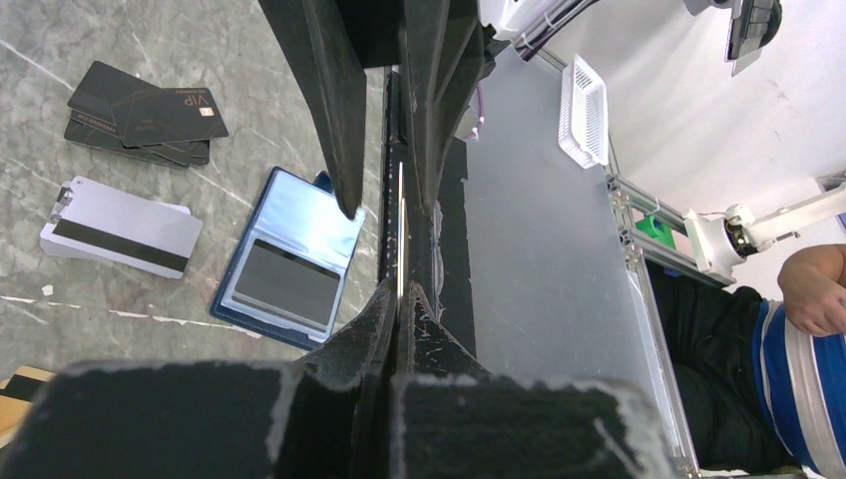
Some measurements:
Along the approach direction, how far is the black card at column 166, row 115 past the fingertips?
around 9.3 inches
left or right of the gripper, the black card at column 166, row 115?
left
